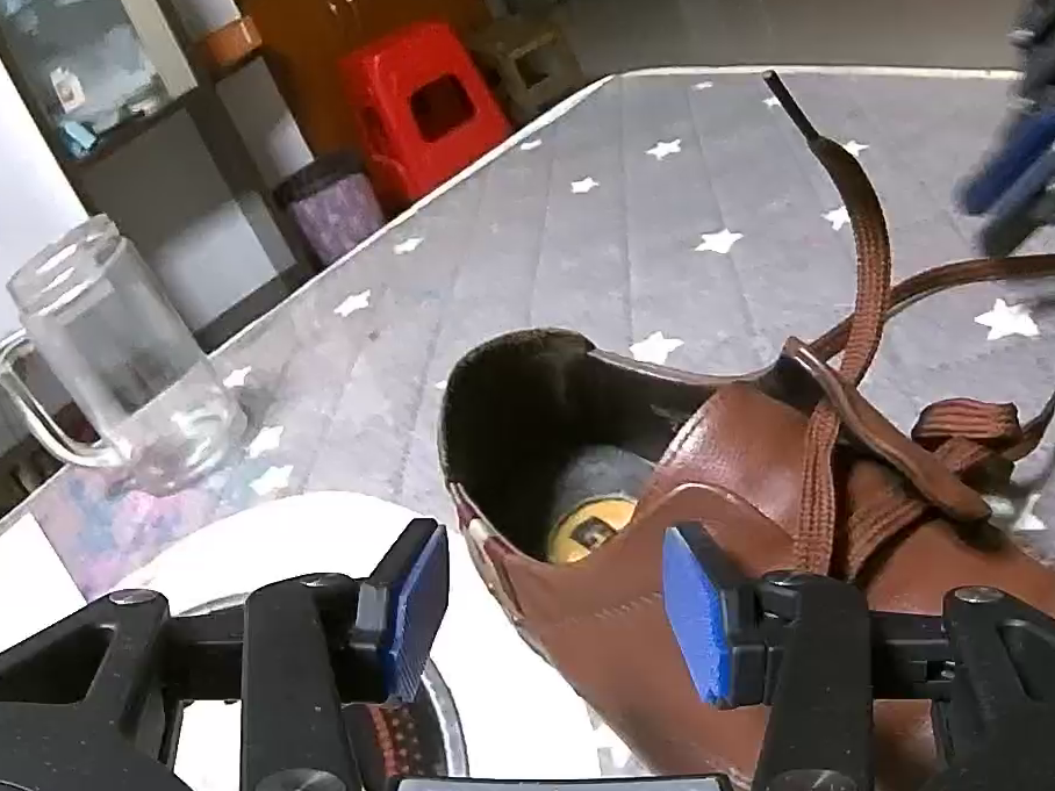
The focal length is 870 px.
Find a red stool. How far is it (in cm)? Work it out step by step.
Pixel: (428, 116)
Edges: (362, 138), (476, 71)
Size in the image = √((476 - 362)² + (138 - 71)²) = 132 px
Physical size ≈ 34.4 cm
Distance = focal length · physical size / size in the image = 870 · 34.4 / 132 = 226.7 cm
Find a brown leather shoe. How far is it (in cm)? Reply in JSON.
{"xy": [575, 452], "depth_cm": 23.8}
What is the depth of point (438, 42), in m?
2.128
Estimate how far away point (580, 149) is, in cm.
56.5
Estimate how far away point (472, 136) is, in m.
2.164
